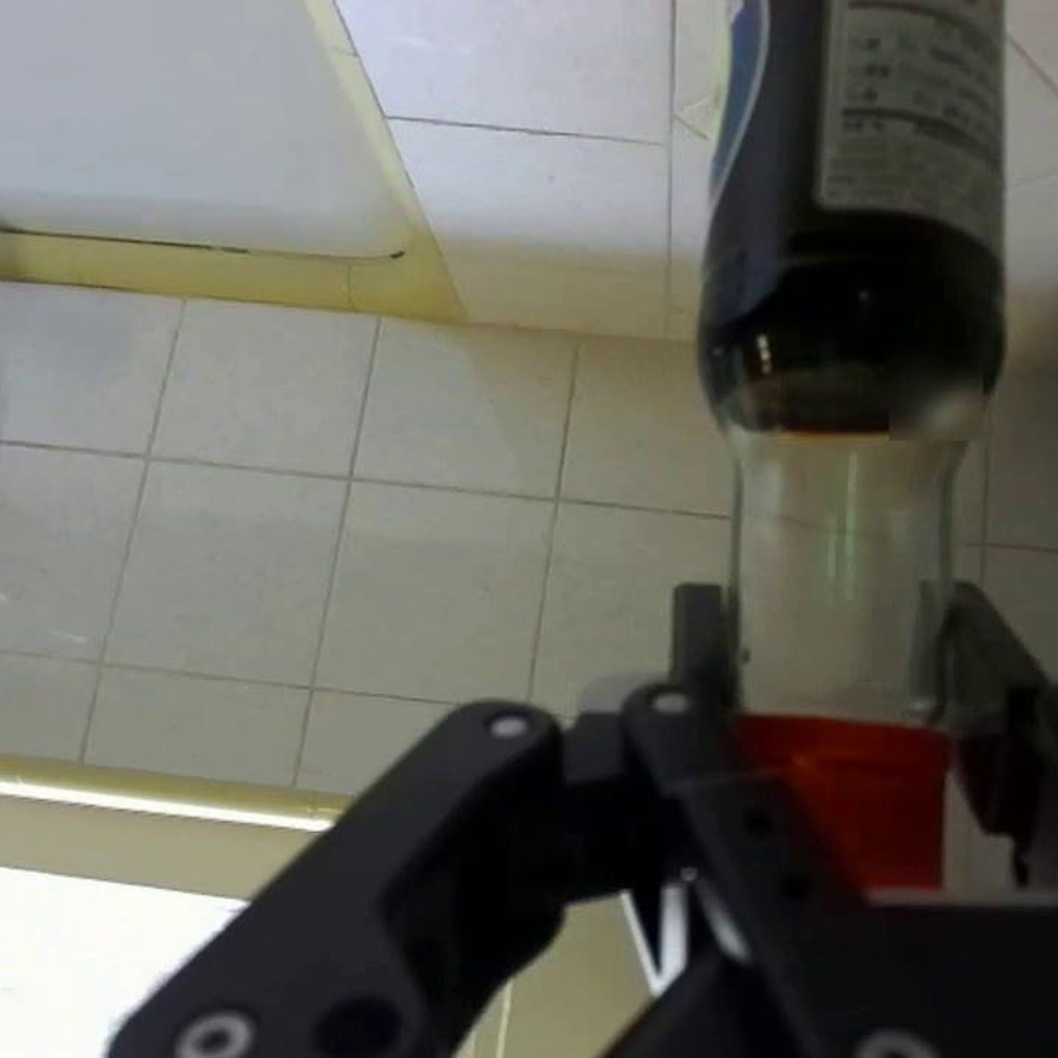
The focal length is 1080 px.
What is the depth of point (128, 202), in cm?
54.4
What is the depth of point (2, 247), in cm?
56.9
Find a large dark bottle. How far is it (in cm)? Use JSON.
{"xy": [851, 321], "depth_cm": 15.1}
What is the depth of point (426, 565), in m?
0.540
